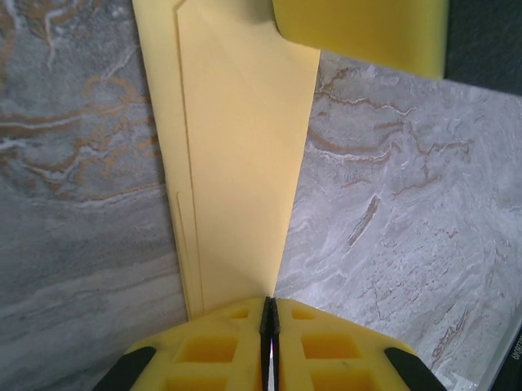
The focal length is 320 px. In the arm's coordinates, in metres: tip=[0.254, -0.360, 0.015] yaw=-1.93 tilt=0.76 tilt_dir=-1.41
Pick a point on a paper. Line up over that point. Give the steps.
Paper: pixel (236, 163)
Going straight down, the gripper lands at: (260, 311)
Gap right in the picture ≈ -0.010 m
Gap up in the picture ≈ 0.044 m
Picture right, in the arm's axes = (cos(yaw), sin(yaw)) = (cos(-1.93), sin(-1.93)) = (-0.352, -0.936)
Picture up, in the arm's axes = (-sin(yaw), cos(yaw)) = (0.936, -0.352)
Move = gap right × picture right + gap up × picture up = -0.010 × (-0.352, -0.936) + 0.044 × (0.936, -0.352) = (0.045, -0.006) m
Goal = tip + move = (0.254, -0.360) + (0.045, -0.006) = (0.299, -0.366) m
Length of the move = √(0.045² + (-0.006)²) = 0.045 m
Lined up to begin with (within 0.02 m)? 0.045 ≥ 0.02, so no
